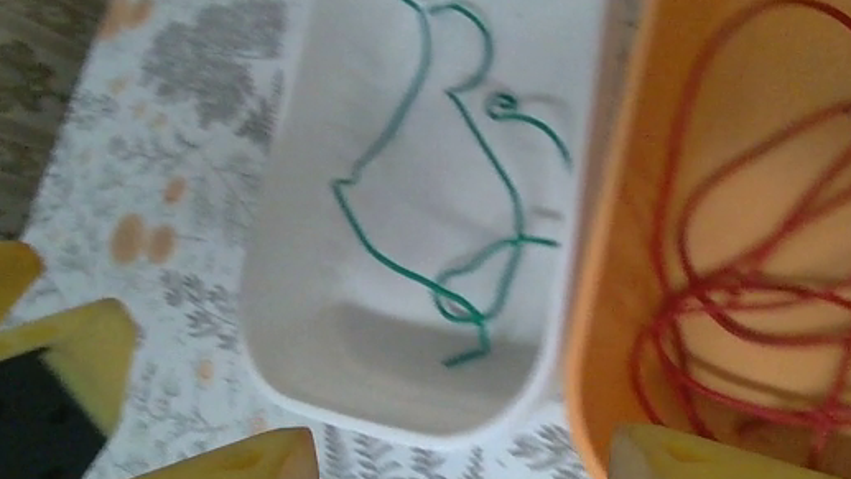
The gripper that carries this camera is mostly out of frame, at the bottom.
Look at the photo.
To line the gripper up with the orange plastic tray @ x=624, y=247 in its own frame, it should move 6.2cm right and 4.0cm down.
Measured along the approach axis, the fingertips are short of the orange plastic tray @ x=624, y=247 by 14.0cm.
